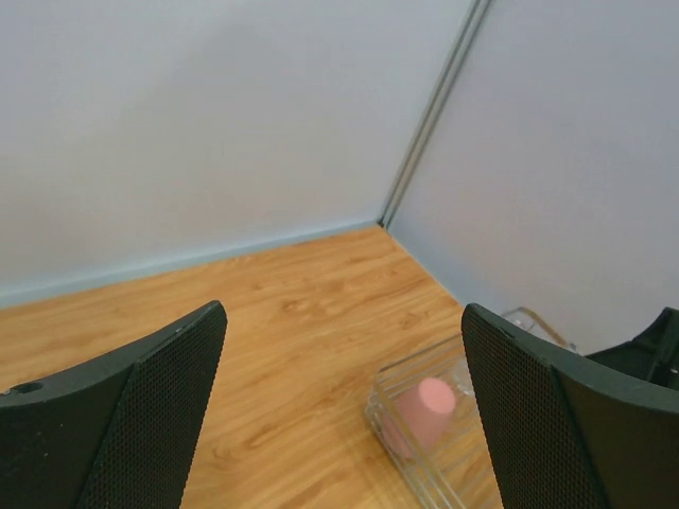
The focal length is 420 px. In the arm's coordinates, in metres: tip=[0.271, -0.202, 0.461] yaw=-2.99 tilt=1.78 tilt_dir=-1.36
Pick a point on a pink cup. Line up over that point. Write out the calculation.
Pink cup: pixel (425, 407)
Spot straight below the gripper: below the picture
Gap right in the picture ≈ 0.198 m
Gap up in the picture ≈ 0.197 m
Picture right, in the arm's axes = (cos(yaw), sin(yaw)) = (cos(-2.99), sin(-2.99)) = (-0.989, -0.151)
Picture up, in the arm's axes = (-sin(yaw), cos(yaw)) = (0.151, -0.989)
Move = gap right · picture right + gap up · picture up = 0.198 · (-0.989, -0.151) + 0.197 · (0.151, -0.989) = (-0.166, -0.225) m
Goal = tip + move = (0.271, -0.202) + (-0.166, -0.225) = (0.105, -0.427) m
Length of the move = √((-0.166)² + (-0.225)²) = 0.280 m
Lined up to begin with (within 0.02 m)? 0.280 ≥ 0.02, so no
